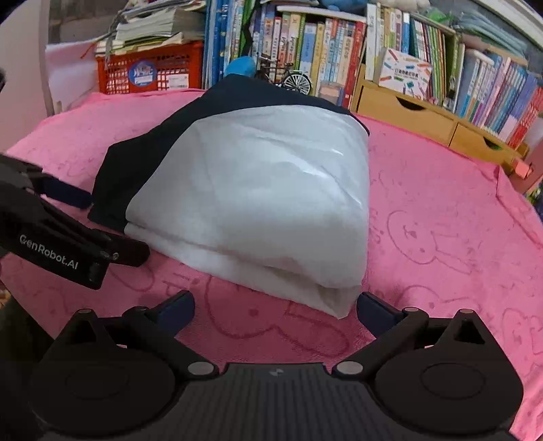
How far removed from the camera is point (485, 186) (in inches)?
15.40

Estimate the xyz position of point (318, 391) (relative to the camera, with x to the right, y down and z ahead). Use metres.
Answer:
(0.009, 0.035, 0.048)

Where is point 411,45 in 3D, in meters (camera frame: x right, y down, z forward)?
(0.309, -0.432, 0.405)

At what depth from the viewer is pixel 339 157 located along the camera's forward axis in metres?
0.227

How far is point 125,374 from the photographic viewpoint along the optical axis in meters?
0.047

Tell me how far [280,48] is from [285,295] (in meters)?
0.557

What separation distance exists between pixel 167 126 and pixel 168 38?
14.80 inches

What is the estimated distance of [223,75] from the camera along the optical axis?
19.53 inches

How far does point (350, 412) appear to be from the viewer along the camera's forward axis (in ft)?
0.133

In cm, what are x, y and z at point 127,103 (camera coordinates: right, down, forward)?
(-28.8, -24.9, 38.2)

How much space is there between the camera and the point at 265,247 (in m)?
0.157

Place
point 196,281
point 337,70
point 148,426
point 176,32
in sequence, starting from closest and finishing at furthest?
point 148,426
point 196,281
point 176,32
point 337,70

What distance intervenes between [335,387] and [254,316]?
0.337 feet

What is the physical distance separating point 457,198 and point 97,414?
427 mm

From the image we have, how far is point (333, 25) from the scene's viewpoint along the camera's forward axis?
0.409 metres

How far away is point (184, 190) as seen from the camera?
181 mm

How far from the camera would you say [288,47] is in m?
0.465

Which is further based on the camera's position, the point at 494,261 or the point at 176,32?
the point at 176,32

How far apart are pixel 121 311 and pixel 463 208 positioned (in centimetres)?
41.1

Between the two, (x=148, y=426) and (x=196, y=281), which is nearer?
(x=148, y=426)

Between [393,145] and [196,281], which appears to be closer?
[196,281]

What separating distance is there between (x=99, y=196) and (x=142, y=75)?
21.25 inches

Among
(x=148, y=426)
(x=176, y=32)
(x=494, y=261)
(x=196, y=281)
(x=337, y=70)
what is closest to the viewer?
(x=148, y=426)
